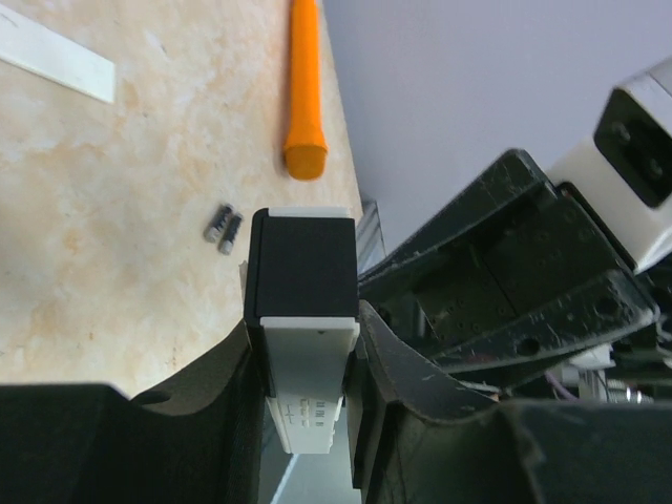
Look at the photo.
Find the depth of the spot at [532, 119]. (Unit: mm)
684 millimetres.
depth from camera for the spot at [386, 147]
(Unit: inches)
30.5 inches.
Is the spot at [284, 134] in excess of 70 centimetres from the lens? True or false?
False.
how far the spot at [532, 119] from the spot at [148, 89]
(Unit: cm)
56.6 centimetres.
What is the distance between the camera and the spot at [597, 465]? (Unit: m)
0.031 metres.
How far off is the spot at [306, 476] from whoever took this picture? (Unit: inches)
20.9 inches.
